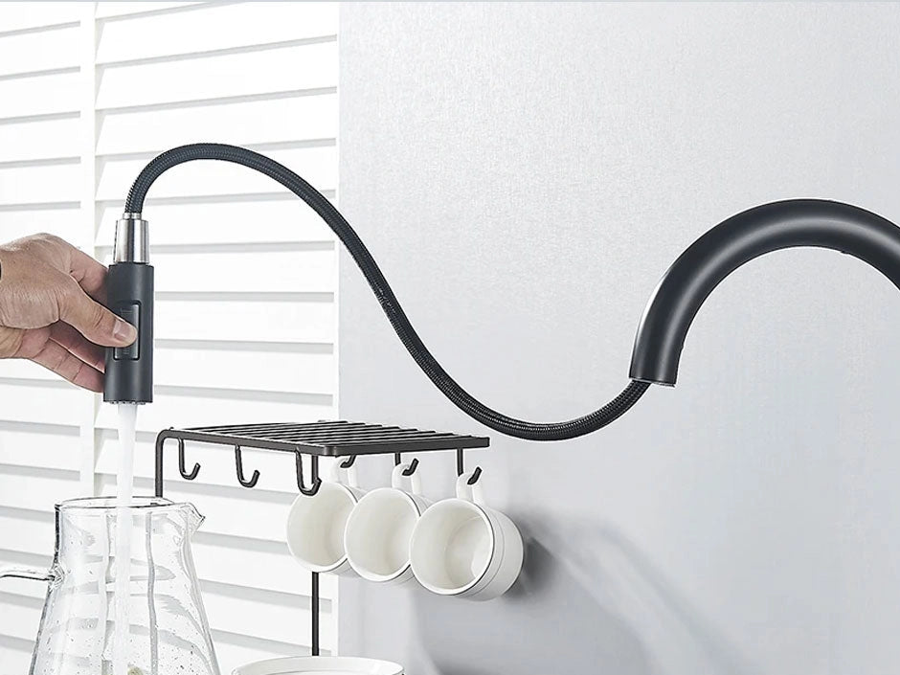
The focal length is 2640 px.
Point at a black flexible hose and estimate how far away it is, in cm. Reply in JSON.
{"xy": [381, 291], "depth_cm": 162.4}
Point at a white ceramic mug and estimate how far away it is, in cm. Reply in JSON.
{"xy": [466, 548], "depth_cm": 193.7}
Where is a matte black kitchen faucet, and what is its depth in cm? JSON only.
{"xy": [659, 346], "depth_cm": 138.3}
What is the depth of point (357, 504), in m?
1.985
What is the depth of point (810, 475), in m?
1.705
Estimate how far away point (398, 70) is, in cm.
199.1
